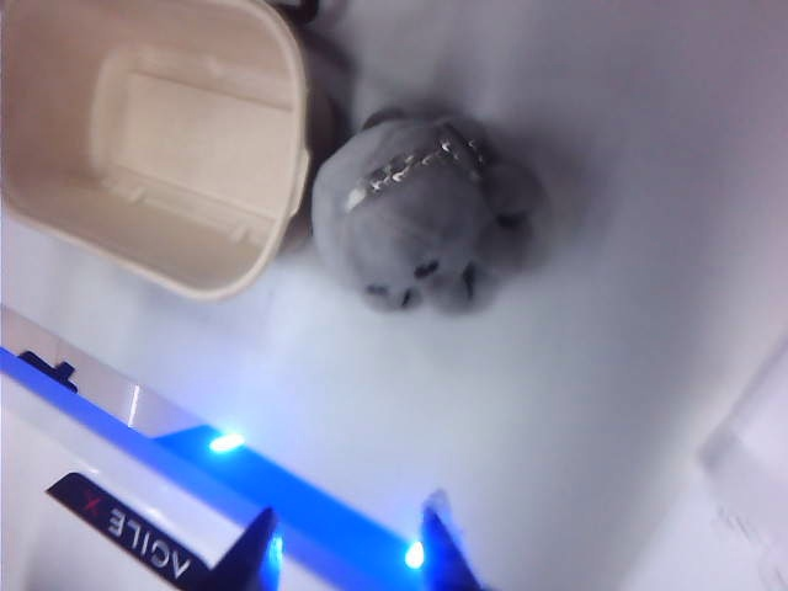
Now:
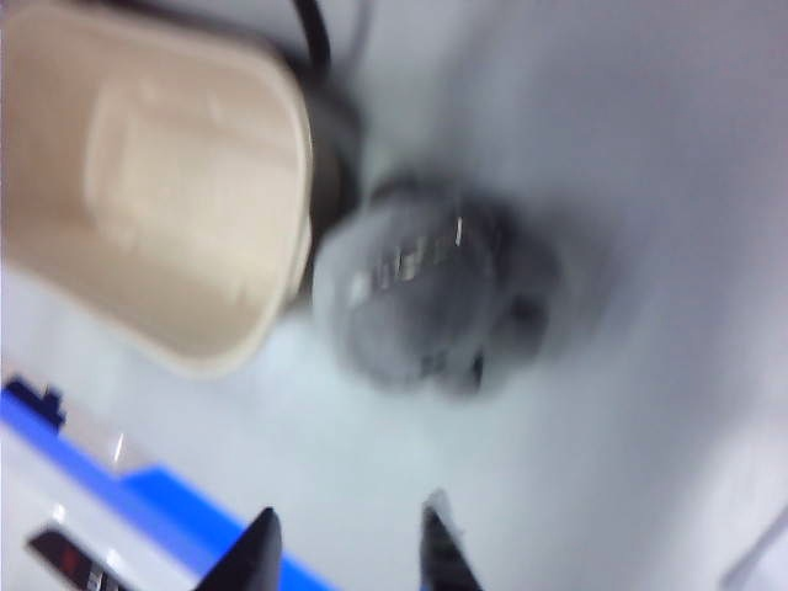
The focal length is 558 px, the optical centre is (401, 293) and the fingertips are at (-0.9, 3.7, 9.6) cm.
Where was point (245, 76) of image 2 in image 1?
[240, 15]
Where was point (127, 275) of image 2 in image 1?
[134, 222]
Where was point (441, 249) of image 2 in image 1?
[428, 159]
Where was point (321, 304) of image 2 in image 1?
[321, 222]
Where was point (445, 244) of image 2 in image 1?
[431, 155]
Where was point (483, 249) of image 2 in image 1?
[468, 164]
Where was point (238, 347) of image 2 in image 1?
[243, 276]
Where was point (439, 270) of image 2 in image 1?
[426, 179]
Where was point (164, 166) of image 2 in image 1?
[166, 123]
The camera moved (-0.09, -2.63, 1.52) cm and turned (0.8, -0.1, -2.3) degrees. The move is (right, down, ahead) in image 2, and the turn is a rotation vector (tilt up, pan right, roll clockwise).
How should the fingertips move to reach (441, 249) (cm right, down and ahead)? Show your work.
In image 1: (428, 159)
Lens distortion: small
With the camera's turn undone = (428, 159) rotated by (-0.8, 0.1, 2.3) degrees = (434, 168)
Disparity in y = 168 − 249 = -81 px
Pixels from centre = 168 − 293 = -125 px
Depth = (focal length × move down − pixels from centre × move ahead) ÷ disparity = (558 × (-2.63) − (-125) × 1.52) ÷ (-81) = (-1467.54 − (-190)) ÷ (-81) = -1277.54 ÷ (-81) = 15.8 cm
Right of the camera = (x − centre x) × depth ÷ focal length = (441 − 401) × 15.8 ÷ 558 = 1.1 cm
Down from the camera = (y − centre y) × depth ÷ focal length = (249 − 293) × 15.8 ÷ 558 = -1.2 cm
From the fingertips = (right, down, depth) − fingertips = (1.1, -1.2, 15.8) − (-0.9, 3.7, 9.6) = (2.0, -4.9, 6.2) cm
Would closing now pinch that exact spot? no
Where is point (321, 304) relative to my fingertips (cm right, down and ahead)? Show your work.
In image 1: (321, 222)
Lens distortion: small
With the camera's turn undone = (321, 222) rotated by (-0.8, 0.1, 2.3) degrees = (325, 227)
Disparity in y = 227 − 304 = -77 px
Pixels from centre = 227 − 293 = -66 px
Depth = (focal length × move down − pixels from centre × move ahead) ÷ disparity = (558 × (-2.63) − (-66) × 1.52) ÷ (-77) = (-1467.54 − (-100.32)) ÷ (-77) = -1367.22 ÷ (-77) = 17.8 cm
Right of the camera = (x − centre x) × depth ÷ focal length = (321 − 401) × 17.8 ÷ 558 = -2.6 cm
Down from the camera = (y − centre y) × depth ÷ focal length = (304 − 293) × 17.8 ÷ 558 = 0.4 cm
From the fingertips = (right, down, depth) − fingertips = (-2.6, 0.4, 17.8) − (-0.9, 3.7, 9.6) = (-1.7, -3.3, 8.2) cm
Would closing now pinch that exact spot? no
